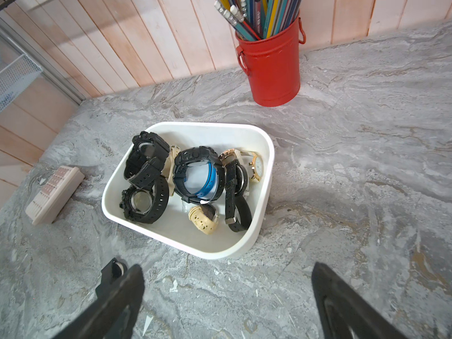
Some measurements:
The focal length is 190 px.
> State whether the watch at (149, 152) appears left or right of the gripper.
left
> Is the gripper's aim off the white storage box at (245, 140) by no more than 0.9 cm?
no
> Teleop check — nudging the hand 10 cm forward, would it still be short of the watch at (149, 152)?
yes
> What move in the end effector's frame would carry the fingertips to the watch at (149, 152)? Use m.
0.131 m left; 0.028 m down; 0.217 m forward
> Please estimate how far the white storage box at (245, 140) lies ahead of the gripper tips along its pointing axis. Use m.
about 0.204 m
